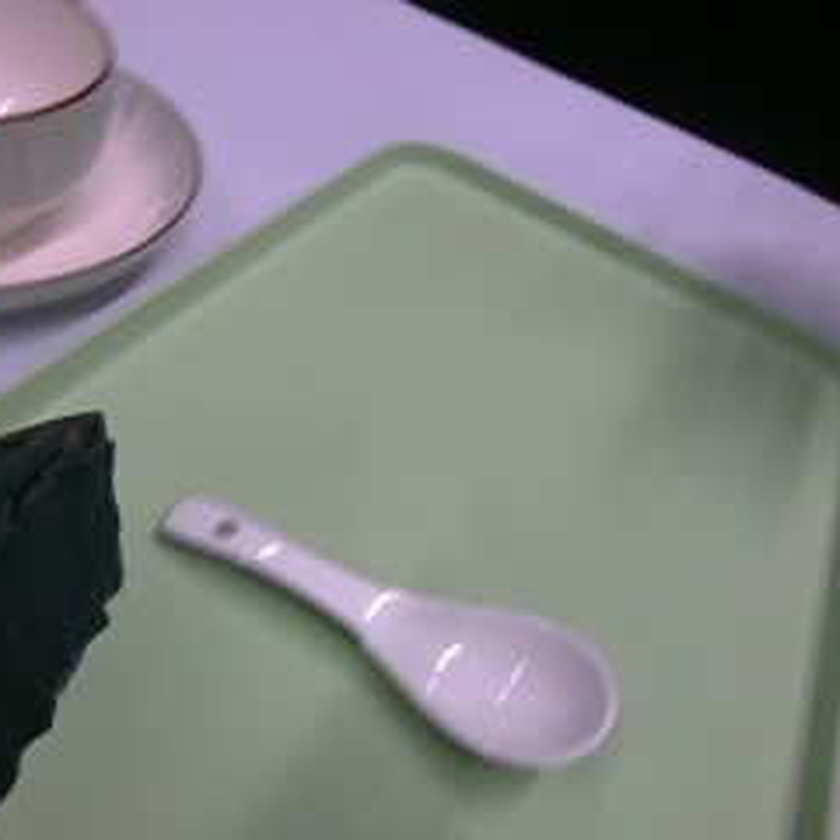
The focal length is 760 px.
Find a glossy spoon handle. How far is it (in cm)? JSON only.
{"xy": [204, 523], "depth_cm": 22.0}
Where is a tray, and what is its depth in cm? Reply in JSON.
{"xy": [523, 421], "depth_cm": 29.3}
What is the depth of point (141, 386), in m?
0.257
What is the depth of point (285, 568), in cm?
21.4
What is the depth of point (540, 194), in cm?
39.4
